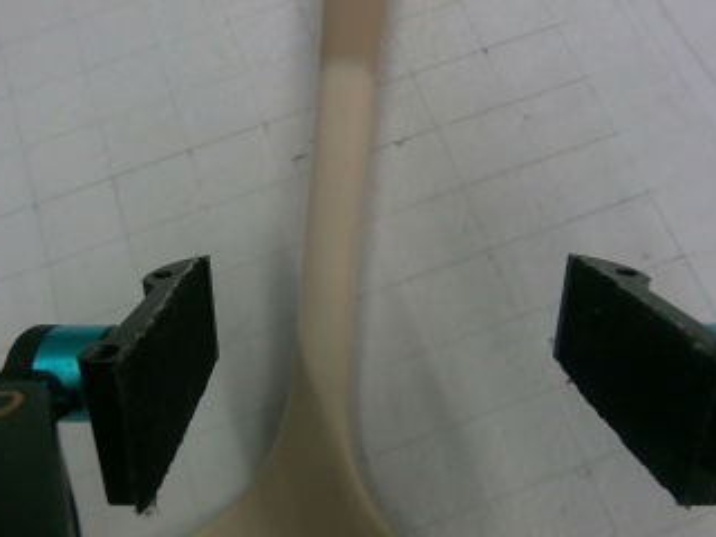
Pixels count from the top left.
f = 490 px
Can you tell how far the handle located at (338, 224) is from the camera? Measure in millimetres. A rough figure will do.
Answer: I'd say 135 millimetres.
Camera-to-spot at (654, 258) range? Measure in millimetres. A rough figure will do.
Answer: Close to 133 millimetres.
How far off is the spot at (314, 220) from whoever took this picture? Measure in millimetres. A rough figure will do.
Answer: Depth: 136 millimetres.
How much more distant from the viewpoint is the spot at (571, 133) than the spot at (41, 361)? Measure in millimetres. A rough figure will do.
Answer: Just about 72 millimetres.
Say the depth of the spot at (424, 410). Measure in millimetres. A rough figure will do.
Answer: 124 millimetres from the camera.
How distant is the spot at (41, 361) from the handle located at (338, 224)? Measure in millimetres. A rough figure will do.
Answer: Somewhere around 82 millimetres.
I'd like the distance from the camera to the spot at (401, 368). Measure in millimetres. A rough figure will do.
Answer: Somewhere near 127 millimetres.
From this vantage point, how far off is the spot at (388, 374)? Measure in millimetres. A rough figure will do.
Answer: I'd estimate 126 millimetres.
